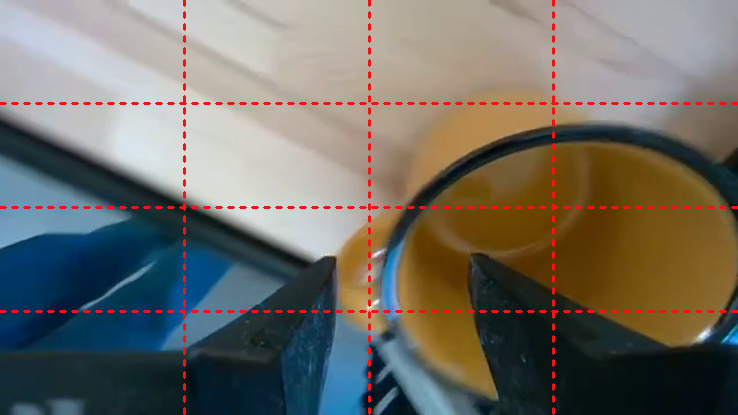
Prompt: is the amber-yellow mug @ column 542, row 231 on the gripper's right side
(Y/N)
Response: Y

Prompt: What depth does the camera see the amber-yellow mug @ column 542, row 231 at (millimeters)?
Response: 196

